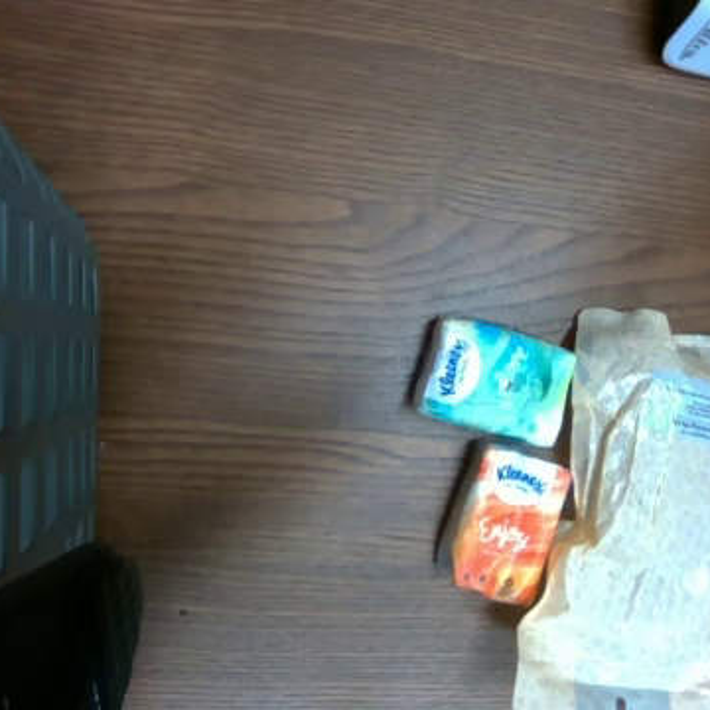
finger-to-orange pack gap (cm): 25
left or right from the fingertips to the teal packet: right
